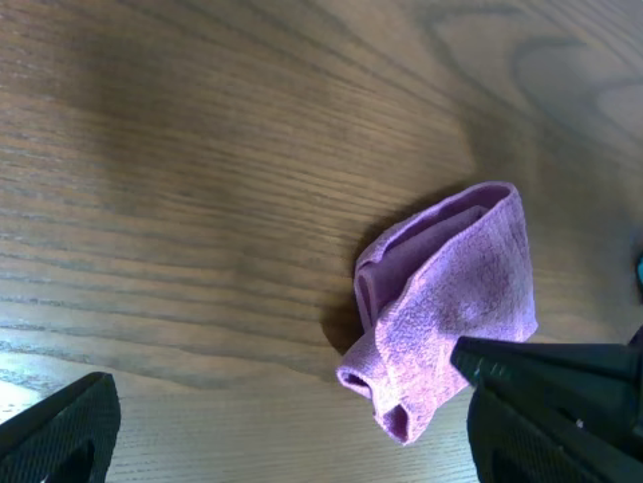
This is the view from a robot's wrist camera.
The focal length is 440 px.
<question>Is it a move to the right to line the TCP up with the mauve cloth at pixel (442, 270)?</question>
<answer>Yes.</answer>
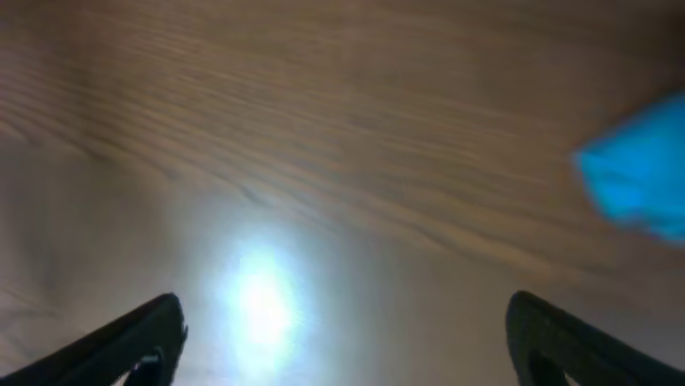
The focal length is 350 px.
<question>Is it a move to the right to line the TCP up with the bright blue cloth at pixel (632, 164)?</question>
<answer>Yes.</answer>
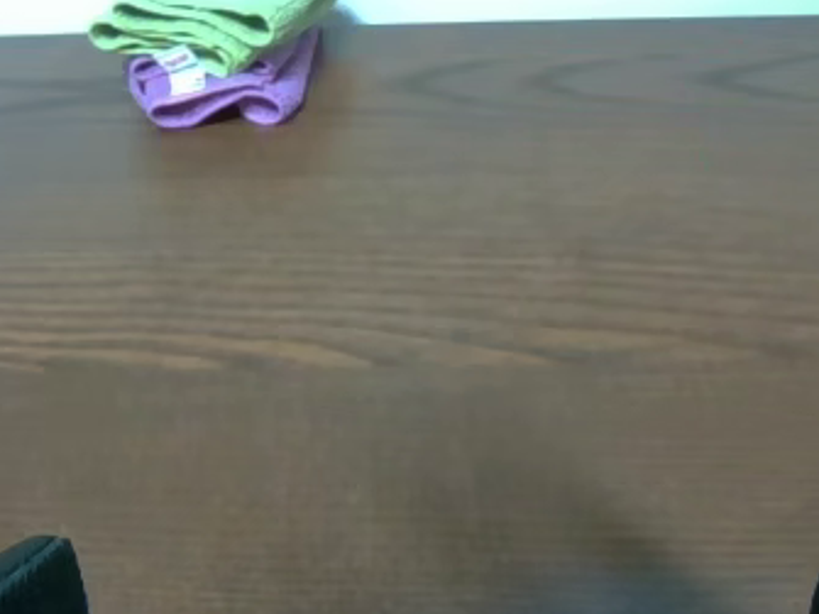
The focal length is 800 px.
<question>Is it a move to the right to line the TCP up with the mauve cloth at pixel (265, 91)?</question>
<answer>No.</answer>
